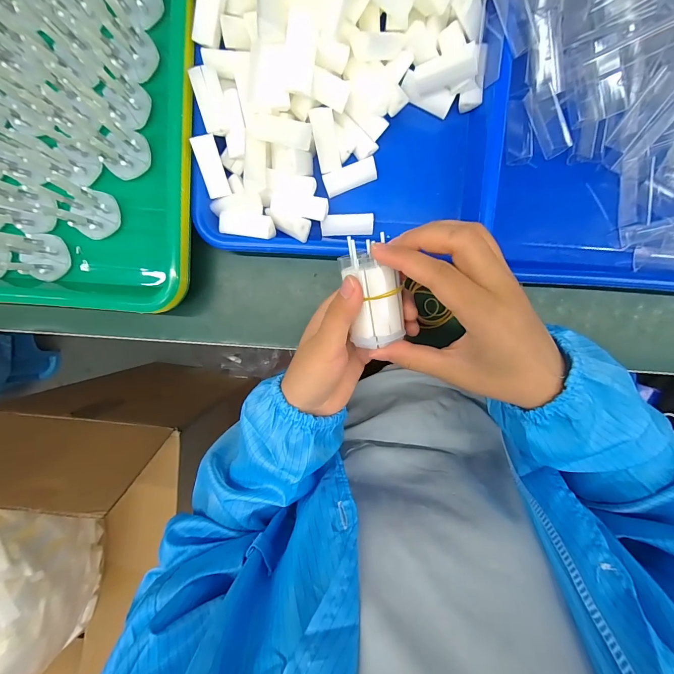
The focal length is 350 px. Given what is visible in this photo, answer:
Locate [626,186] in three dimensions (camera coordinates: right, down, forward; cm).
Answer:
(24.6, -12.8, 29.7)

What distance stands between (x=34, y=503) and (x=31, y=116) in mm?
410

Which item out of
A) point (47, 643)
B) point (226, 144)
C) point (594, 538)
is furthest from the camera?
point (47, 643)

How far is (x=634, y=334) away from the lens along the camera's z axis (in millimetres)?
321

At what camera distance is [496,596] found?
0.201 metres

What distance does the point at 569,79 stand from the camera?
27.6cm

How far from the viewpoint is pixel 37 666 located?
446mm

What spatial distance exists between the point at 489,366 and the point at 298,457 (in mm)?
146

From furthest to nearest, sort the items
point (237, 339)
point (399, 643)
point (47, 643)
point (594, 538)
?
1. point (47, 643)
2. point (237, 339)
3. point (594, 538)
4. point (399, 643)

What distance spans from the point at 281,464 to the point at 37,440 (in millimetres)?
425

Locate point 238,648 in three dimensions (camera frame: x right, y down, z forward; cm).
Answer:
(-5.8, 18.3, 20.6)

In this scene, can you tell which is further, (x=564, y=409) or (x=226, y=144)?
(x=226, y=144)

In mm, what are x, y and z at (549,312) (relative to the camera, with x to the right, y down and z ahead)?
(195, -23, 322)

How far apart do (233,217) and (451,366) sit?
210 mm

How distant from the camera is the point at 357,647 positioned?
18.3cm

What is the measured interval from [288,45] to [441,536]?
35.0 cm

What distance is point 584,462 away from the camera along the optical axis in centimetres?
24.7

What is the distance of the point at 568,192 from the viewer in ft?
1.025

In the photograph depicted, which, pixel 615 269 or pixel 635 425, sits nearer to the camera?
pixel 635 425

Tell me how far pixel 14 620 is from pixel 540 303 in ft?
2.170

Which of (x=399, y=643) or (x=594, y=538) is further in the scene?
(x=594, y=538)

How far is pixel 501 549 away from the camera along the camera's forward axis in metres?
0.227

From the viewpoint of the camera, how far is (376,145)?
0.989 feet
